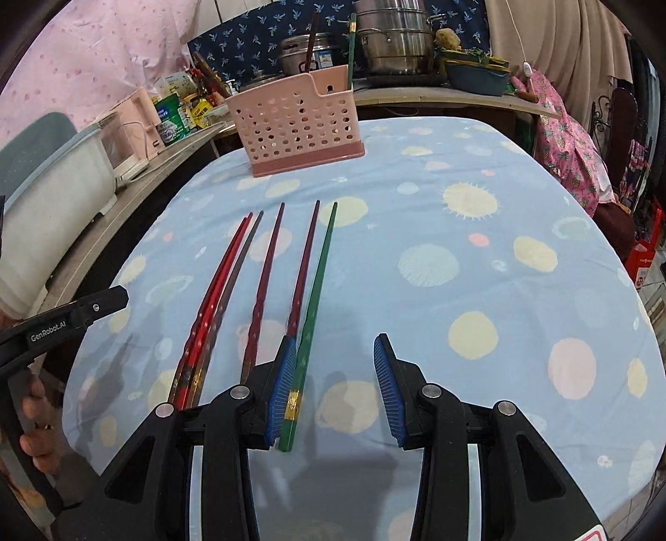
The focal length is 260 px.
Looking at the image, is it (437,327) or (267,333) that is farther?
(267,333)

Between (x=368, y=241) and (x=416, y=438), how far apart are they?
7.22 inches

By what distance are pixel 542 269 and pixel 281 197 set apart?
299 millimetres

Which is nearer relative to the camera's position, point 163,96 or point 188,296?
point 188,296

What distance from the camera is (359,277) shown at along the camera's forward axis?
0.20 meters

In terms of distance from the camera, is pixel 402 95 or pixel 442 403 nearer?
pixel 442 403

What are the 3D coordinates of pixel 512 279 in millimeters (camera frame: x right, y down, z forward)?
(139, -1, 167)

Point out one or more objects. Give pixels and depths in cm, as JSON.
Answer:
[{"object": "green chopstick", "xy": [314, 298], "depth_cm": 19.7}]

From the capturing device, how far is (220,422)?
0.06 metres

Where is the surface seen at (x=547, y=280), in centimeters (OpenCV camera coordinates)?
(17.3, 0.0, 15.7)

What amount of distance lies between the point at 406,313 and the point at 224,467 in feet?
0.49

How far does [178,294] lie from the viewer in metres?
0.24

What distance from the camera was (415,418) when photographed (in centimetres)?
6.8

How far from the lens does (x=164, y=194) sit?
46.3 centimetres

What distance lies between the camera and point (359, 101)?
1.827 feet

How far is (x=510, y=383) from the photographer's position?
12.1 cm

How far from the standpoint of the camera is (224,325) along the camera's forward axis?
0.20 meters

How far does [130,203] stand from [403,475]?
517 mm
